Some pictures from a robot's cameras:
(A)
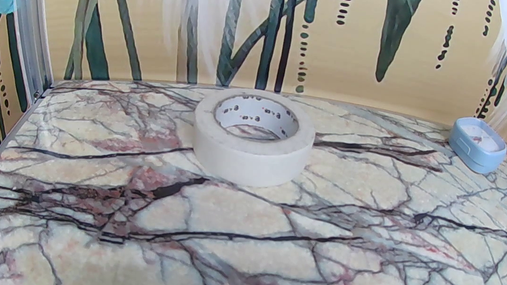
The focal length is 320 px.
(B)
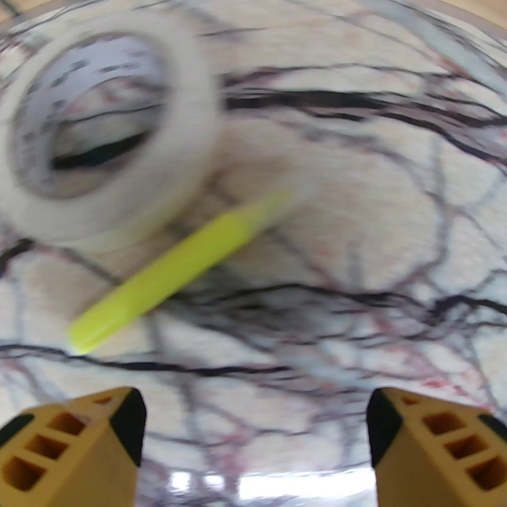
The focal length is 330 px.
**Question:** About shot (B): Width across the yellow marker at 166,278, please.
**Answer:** The yellow marker at 166,278: about 1.6 cm.

